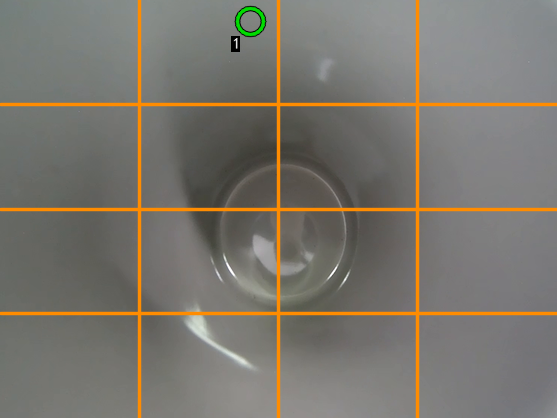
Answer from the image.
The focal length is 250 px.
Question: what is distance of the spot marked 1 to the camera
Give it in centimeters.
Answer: 7.5 centimetres

